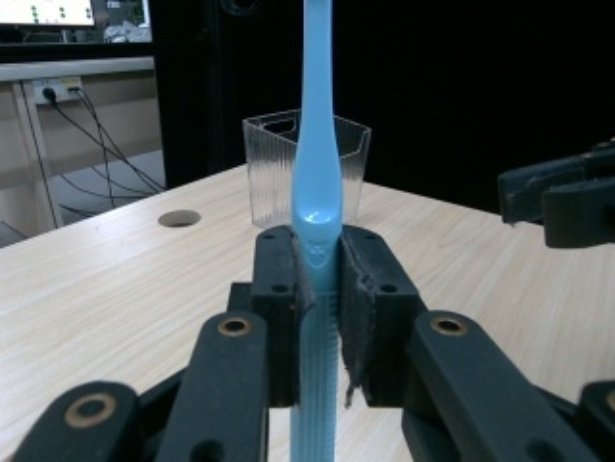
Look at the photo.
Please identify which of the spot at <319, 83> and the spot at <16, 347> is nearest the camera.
spot at <319, 83>
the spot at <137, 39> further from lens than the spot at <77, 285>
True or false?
true
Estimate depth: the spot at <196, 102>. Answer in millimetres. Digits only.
1390
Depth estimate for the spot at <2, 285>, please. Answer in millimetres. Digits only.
337
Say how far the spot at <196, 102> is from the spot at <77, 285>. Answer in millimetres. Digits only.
1163
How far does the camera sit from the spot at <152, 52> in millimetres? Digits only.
1142
